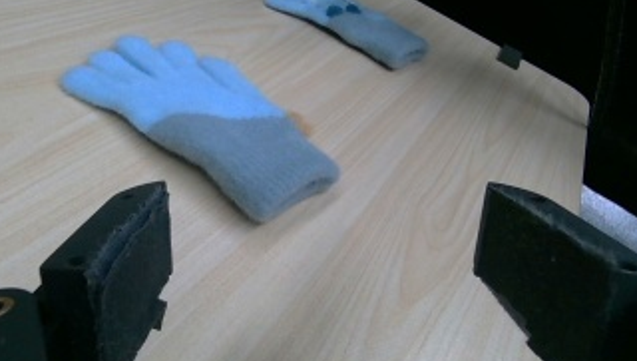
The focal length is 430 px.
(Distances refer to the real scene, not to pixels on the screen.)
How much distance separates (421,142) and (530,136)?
10.9cm

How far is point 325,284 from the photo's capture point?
17.3 centimetres

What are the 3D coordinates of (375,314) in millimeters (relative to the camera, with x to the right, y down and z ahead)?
(22, 52, 171)

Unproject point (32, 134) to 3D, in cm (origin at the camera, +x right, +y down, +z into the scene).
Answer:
(-11.9, -1.9, 17.1)

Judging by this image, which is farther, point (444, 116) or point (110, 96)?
point (444, 116)

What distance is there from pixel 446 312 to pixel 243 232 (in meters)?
0.091

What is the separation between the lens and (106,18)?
0.808ft

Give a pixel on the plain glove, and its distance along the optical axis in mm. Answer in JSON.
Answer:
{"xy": [204, 126], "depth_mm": 185}

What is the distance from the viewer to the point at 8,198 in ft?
0.488

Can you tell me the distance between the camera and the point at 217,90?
218 mm

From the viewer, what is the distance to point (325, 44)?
32.0 centimetres

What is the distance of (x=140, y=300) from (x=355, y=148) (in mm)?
178

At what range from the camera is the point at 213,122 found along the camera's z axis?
0.625 ft

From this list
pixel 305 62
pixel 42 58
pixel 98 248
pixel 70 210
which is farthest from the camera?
pixel 305 62

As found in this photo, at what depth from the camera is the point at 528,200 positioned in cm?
8.7

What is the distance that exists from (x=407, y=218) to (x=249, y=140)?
0.284 ft

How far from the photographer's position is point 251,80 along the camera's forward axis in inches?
10.01

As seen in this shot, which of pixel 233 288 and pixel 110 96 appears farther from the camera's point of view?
pixel 110 96
